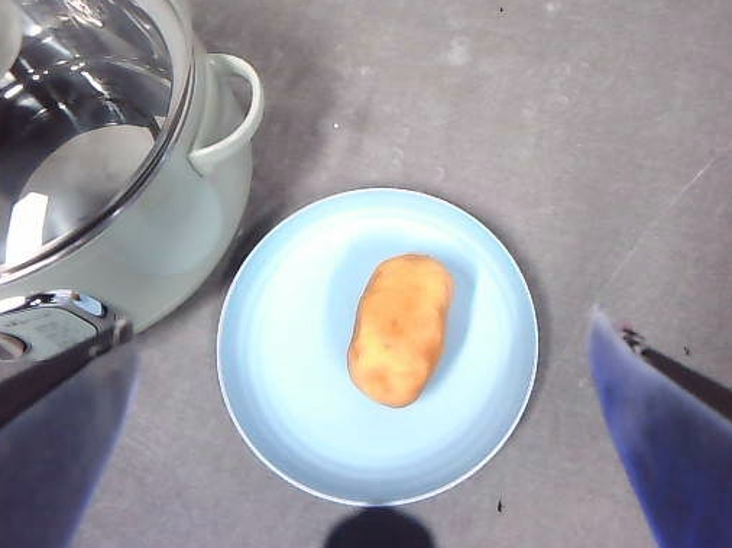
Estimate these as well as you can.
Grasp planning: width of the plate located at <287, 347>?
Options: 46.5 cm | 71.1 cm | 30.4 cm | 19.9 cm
19.9 cm

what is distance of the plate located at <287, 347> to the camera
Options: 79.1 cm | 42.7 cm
42.7 cm

